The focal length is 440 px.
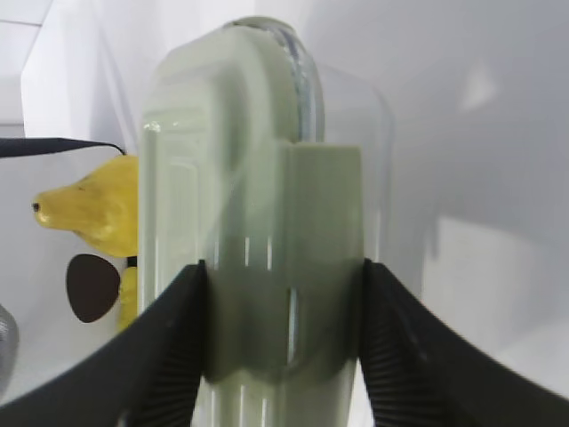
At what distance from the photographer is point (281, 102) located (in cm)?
10.0

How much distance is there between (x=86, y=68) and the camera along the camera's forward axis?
46.3 centimetres

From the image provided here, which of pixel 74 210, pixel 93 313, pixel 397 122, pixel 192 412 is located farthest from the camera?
pixel 93 313

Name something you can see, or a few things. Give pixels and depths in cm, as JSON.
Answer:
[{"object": "lunch box", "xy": [250, 179], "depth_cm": 10.3}, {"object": "pear", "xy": [92, 213], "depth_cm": 27.4}]

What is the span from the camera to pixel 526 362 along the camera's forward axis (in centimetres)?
13.1

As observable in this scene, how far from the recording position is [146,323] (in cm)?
8.5

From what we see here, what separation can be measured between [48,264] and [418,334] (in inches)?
12.55

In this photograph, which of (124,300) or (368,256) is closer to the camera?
(368,256)

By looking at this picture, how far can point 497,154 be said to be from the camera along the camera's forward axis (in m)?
0.13

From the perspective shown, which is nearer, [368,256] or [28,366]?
[368,256]

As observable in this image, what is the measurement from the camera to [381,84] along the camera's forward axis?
16.1 centimetres

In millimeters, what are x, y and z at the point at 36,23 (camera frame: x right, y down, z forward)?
(-364, -252, 638)

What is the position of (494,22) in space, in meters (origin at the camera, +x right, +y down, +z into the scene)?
(0.060, -0.050, 0.127)

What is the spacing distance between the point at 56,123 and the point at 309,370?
627 mm

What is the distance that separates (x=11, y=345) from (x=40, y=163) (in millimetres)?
139

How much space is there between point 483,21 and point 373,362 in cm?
10.1

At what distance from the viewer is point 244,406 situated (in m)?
0.11

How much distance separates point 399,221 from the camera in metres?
0.16
